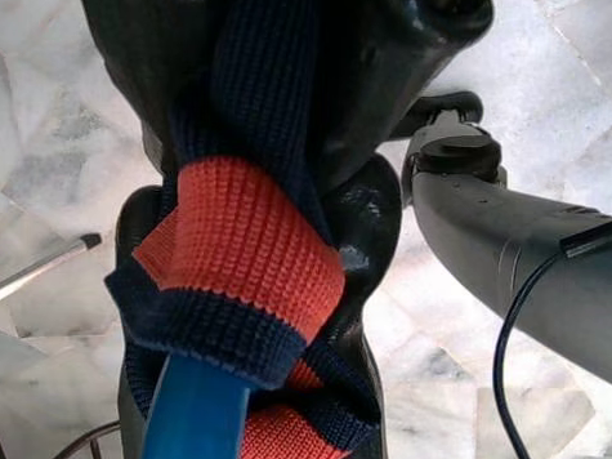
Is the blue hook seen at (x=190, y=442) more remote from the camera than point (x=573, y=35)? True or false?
False.
